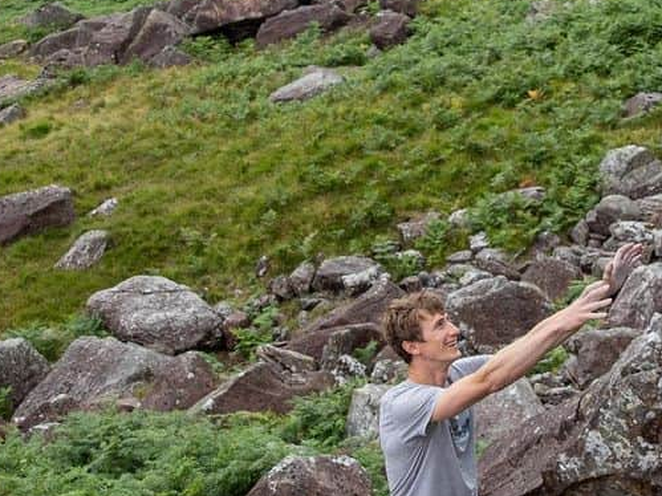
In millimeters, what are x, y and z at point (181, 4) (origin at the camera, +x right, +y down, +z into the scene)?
(-5731, -9338, 42893)

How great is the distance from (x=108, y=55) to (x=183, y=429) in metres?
29.9

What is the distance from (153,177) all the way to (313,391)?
13.7 meters

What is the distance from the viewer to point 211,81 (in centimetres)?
3439

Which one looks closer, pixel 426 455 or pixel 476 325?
pixel 426 455

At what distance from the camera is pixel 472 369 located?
275 inches

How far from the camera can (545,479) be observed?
8505mm

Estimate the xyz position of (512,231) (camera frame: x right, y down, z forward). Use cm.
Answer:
(324, -30, 1964)

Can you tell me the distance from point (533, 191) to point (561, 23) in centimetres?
867

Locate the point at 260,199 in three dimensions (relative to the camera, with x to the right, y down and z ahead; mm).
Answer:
(-1528, -1059, 24377)

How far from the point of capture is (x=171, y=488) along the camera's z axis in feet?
39.6

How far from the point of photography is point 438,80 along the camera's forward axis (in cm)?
2725

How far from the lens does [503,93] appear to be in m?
25.1

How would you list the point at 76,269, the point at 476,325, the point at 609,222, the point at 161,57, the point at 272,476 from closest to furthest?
1. the point at 272,476
2. the point at 476,325
3. the point at 609,222
4. the point at 76,269
5. the point at 161,57

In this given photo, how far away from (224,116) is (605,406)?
76.9 ft

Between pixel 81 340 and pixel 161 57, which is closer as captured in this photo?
pixel 81 340

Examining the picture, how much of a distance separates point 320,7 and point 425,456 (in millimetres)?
32131

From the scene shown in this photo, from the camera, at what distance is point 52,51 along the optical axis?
44.6m

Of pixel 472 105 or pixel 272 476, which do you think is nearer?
pixel 272 476

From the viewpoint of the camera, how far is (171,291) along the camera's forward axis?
21.0 metres

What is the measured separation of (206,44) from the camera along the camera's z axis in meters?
38.9

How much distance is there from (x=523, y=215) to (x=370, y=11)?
58.7 ft

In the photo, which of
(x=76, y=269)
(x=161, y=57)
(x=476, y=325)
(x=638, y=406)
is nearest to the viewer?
(x=638, y=406)
